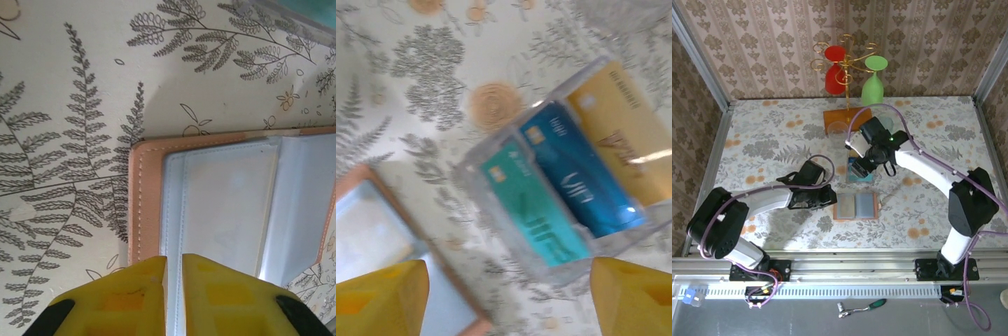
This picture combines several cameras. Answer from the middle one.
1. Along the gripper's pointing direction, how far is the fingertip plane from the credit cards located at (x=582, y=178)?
0.080 metres
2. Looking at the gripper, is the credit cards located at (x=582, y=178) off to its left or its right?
right
